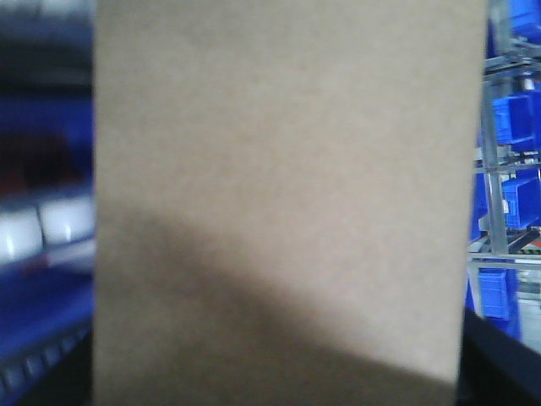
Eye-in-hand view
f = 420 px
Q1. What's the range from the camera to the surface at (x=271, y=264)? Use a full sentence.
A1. From where the picture was taken, the surface at (x=271, y=264) is about 2.9 inches away.

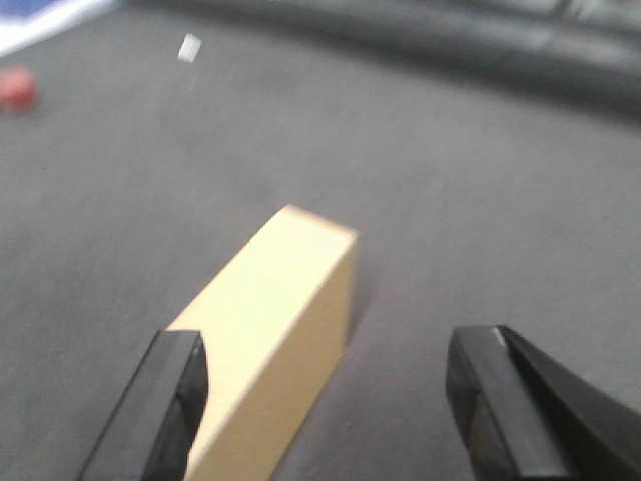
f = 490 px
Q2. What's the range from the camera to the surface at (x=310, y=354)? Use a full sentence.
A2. From where the picture was taken, the surface at (x=310, y=354) is about 13.3 inches away.

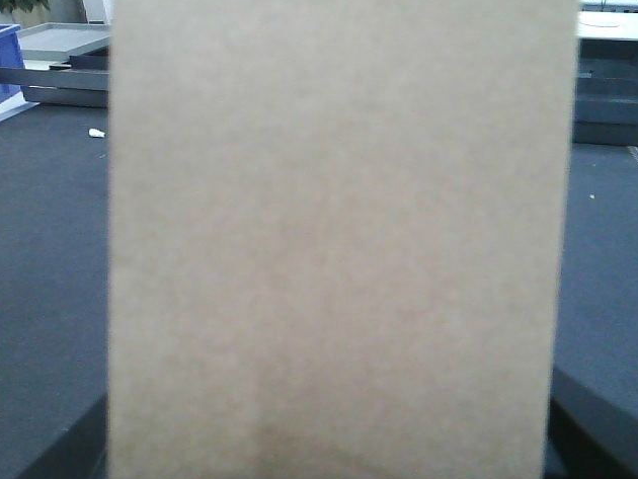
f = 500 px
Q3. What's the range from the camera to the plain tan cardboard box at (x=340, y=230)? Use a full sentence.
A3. From where the picture was taken, the plain tan cardboard box at (x=340, y=230) is about 2.8 inches away.

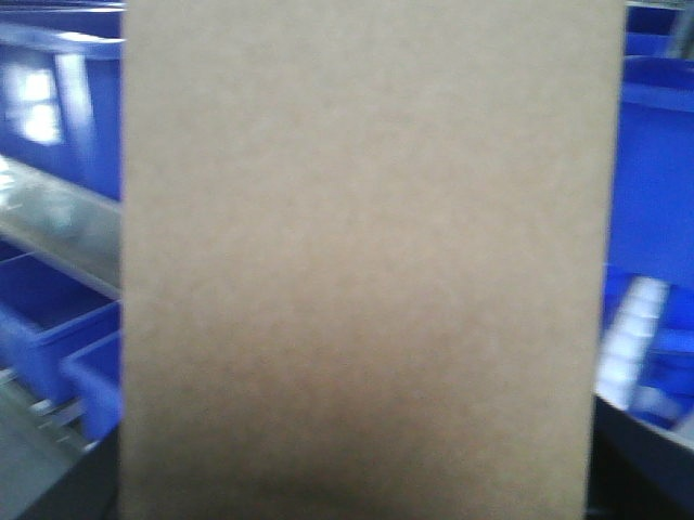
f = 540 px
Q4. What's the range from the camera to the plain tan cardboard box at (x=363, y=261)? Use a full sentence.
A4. From where the picture was taken, the plain tan cardboard box at (x=363, y=261) is about 2.9 inches away.

